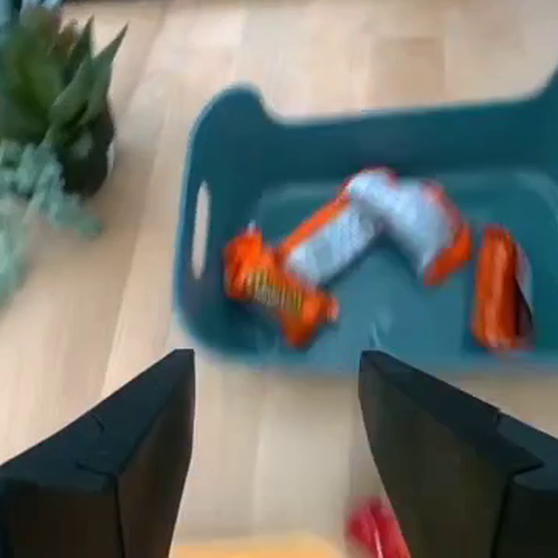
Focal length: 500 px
What's the remaining forward stroke to the orange wrapper seen at column 259, row 284?
Answer:
14.3 cm
What's the fingertip-to-target distance if the target is the teal bin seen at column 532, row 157?
Answer:
23.6 cm
